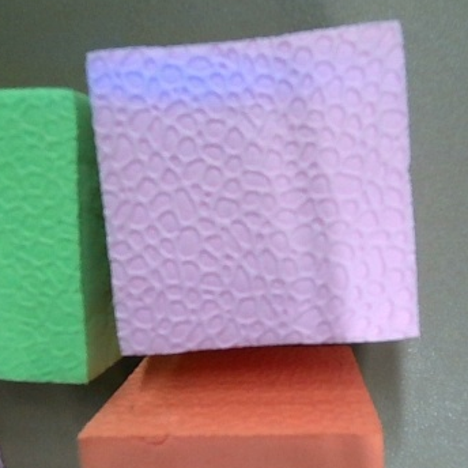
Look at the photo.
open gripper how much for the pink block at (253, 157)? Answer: 0.059 m
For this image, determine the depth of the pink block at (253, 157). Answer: 0.101 m
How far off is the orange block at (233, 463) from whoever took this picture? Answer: 0.101 m
